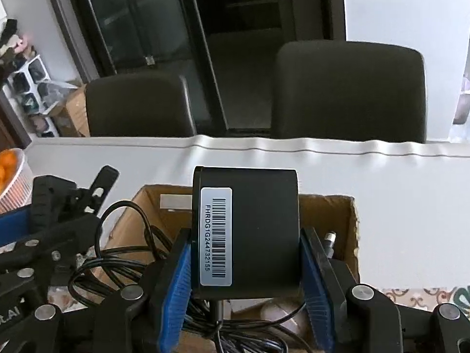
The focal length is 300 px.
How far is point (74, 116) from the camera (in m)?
1.717
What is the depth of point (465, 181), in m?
0.423
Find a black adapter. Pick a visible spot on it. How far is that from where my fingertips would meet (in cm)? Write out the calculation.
Where the fingertips would meet: pixel (248, 241), depth ≈ 12.9 cm
Black adapter: pixel (246, 227), depth ≈ 11.2 cm
Ahead = object depth − fingertip depth = 11.2 − 12.9 = -1.7 cm
Right of the fingertips ≈ -0.1 cm
Down from the fingertips ≈ -1.0 cm
Distance = √(ahead² + right² + down²) = √((-1.7)² + (-0.1)² + (-1.0)²) = 2.0 cm
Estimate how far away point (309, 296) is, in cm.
9.4
